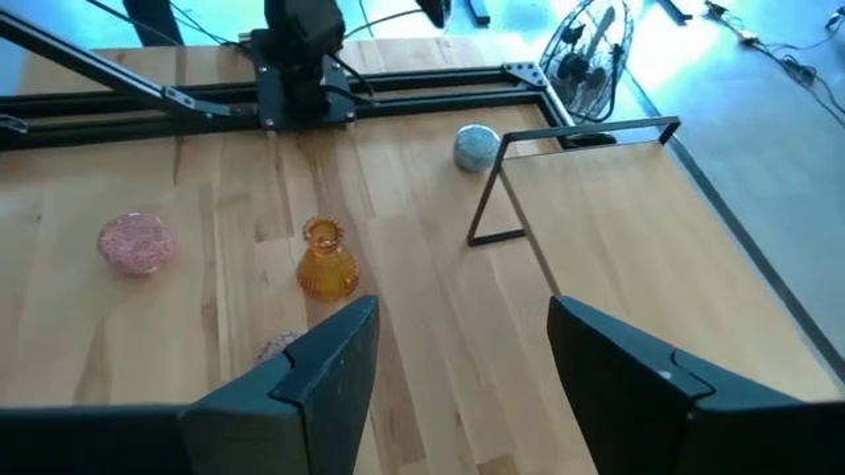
the amber holder at pixel (325, 259) left/right of gripper ... left
gripper approach offset of the amber holder at pixel (325, 259) ... 12.1 inches
